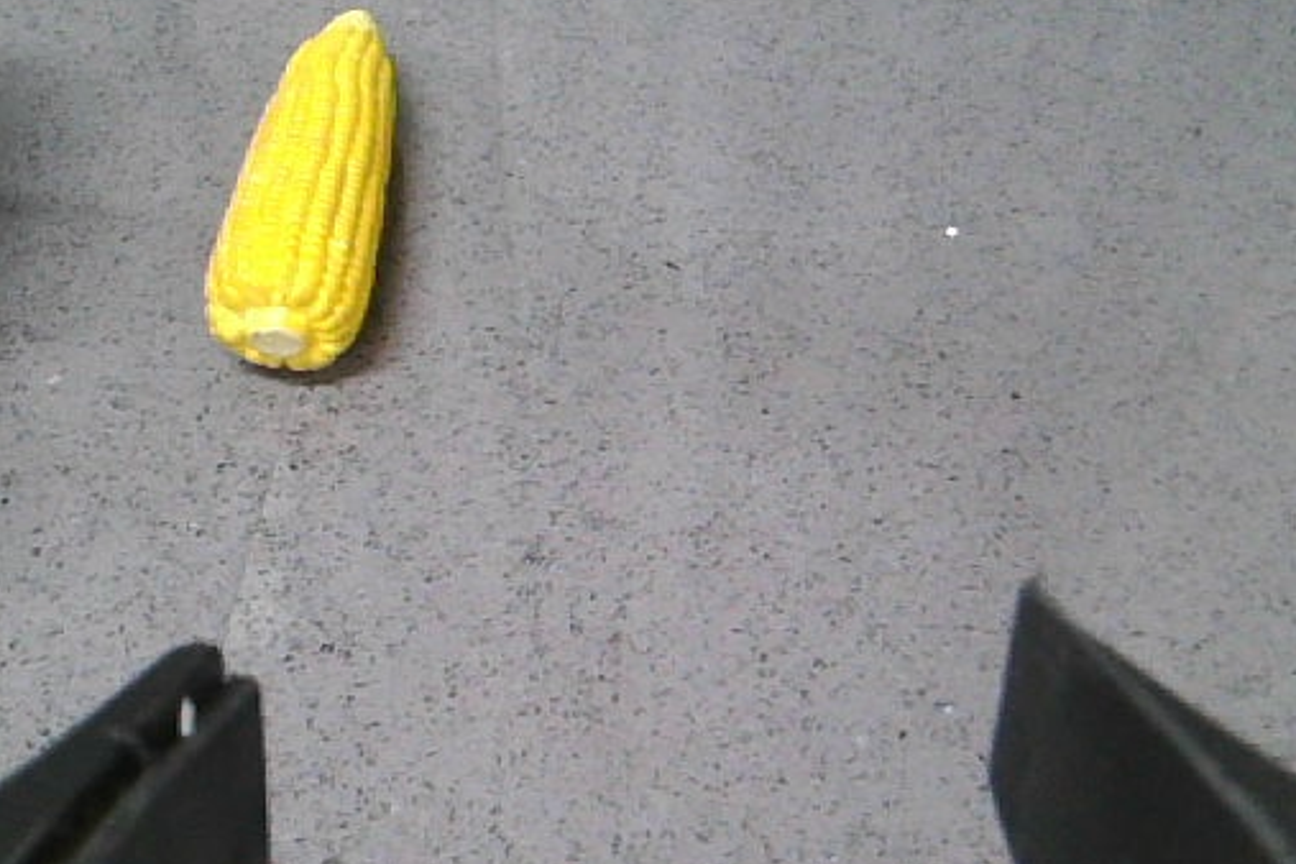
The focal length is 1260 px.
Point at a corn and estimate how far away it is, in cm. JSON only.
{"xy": [295, 249], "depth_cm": 39.3}
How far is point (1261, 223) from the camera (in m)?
0.476
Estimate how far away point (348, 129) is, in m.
0.439
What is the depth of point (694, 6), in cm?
57.2
